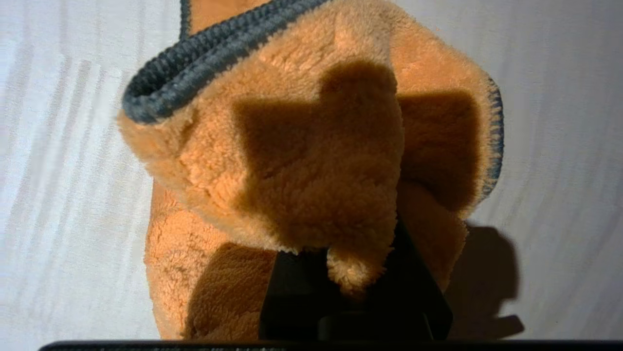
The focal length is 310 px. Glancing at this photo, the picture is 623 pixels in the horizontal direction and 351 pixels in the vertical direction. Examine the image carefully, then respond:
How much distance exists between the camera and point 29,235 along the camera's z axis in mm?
160

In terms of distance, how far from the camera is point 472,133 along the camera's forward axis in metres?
0.118

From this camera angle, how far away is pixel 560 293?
14.9 centimetres

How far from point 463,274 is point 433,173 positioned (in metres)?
0.064

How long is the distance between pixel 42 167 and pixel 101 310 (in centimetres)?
7.8

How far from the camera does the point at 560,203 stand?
0.472 ft

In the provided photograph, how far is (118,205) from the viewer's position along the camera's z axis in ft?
0.509

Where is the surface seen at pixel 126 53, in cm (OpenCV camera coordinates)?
(-8.6, -5.8, 14.6)

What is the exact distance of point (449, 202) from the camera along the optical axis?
123 millimetres

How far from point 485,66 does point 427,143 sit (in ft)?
0.177

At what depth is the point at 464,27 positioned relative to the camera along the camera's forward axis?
137 millimetres

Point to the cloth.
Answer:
(311, 161)

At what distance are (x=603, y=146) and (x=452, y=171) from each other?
81mm

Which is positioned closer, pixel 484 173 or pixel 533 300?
pixel 484 173

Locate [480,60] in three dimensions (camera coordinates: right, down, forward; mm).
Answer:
(75, -52, 138)

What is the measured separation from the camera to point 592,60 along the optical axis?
5.34 inches

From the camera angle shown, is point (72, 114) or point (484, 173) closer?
point (484, 173)
